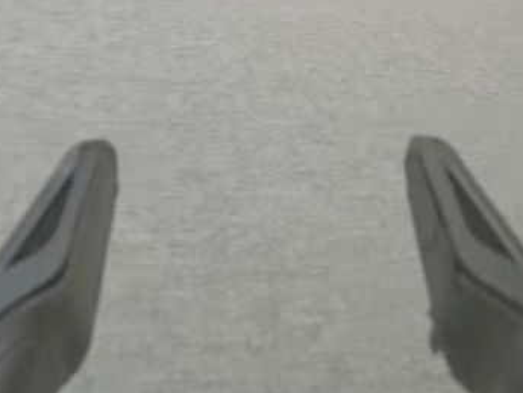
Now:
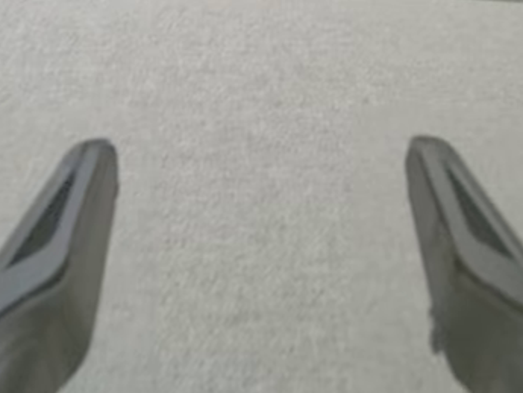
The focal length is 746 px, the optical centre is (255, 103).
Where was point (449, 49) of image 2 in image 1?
out of view
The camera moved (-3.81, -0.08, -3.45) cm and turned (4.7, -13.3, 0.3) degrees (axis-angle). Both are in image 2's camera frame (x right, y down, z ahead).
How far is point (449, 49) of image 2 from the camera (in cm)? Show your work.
Same point in image 1: out of view, so can't triangulate
Estimated depth ≈ 35.8 cm
